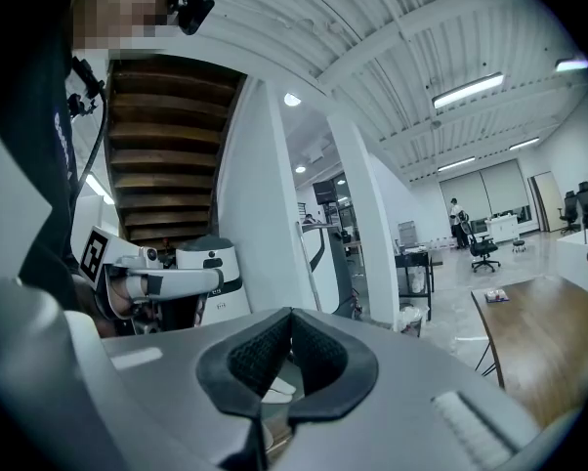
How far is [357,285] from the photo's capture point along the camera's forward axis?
2629 millimetres

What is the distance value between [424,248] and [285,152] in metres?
1.80

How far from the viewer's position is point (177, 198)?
4.972 feet

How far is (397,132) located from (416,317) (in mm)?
3028

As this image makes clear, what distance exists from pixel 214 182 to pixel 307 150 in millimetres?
6142

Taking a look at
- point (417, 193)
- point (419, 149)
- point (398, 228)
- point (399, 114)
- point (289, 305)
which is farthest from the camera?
point (398, 228)

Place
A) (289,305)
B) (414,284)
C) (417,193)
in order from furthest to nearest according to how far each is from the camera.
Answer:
(417,193), (414,284), (289,305)

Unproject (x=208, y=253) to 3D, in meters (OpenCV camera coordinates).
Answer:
(-0.701, 0.148, 1.107)

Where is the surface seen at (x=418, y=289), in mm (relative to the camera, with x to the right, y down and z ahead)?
(1512, 659, 1417)

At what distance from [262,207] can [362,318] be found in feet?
4.84

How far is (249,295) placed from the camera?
53.86 inches

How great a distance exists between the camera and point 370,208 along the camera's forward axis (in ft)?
4.14

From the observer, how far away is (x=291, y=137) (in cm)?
543.4

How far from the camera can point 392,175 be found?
536.6cm

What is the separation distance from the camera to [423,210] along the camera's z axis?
4600 mm

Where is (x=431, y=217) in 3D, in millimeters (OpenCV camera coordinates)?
(5226, -692, 4395)

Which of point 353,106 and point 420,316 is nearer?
point 420,316

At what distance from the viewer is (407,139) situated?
2.02m

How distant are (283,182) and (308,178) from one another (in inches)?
301.74

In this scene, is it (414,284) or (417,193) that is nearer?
(414,284)

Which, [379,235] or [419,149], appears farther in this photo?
[419,149]

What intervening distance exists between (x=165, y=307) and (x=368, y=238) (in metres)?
1.45

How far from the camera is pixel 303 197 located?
881.8 cm
